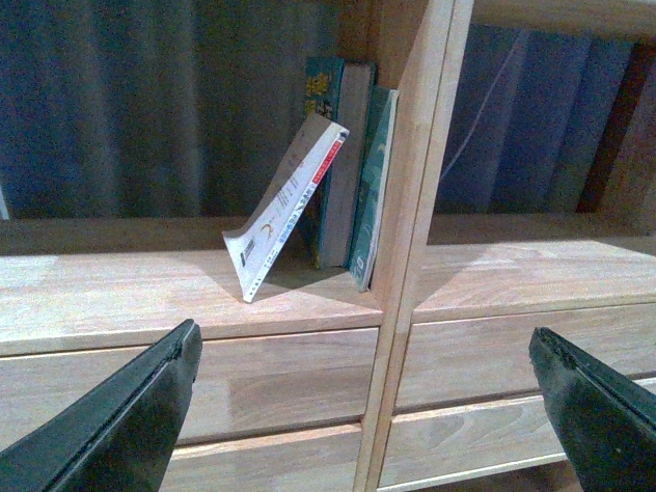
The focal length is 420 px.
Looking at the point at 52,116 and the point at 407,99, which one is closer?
the point at 407,99

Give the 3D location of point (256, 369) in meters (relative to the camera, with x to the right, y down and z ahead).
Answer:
(-0.076, 0.132, 0.443)

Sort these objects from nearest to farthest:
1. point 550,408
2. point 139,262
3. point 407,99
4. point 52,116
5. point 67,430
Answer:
1. point 67,430
2. point 550,408
3. point 407,99
4. point 139,262
5. point 52,116

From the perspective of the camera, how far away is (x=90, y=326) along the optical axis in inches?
15.50

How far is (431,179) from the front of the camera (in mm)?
404

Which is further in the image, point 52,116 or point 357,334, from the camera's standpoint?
point 52,116

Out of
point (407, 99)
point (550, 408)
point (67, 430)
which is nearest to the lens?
point (67, 430)

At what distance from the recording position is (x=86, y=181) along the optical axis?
702mm

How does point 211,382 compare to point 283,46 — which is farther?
point 283,46

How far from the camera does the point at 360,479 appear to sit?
56.3 centimetres

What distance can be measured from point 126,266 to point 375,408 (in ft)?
1.176

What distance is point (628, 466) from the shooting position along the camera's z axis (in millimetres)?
72

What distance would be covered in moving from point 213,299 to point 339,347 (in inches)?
5.88

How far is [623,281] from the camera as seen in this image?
58.0 centimetres

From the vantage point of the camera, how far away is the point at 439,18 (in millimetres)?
342

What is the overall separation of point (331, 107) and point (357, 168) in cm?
7.5

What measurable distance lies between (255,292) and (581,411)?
390 millimetres

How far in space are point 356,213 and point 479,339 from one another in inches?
8.57

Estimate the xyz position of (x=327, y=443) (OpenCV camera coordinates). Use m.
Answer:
(-0.001, 0.250, 0.519)

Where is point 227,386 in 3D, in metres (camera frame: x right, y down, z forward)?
(-0.108, 0.152, 0.443)

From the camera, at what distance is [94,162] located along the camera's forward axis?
2.275 feet

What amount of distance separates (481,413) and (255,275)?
373 mm

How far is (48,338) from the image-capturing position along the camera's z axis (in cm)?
37.5
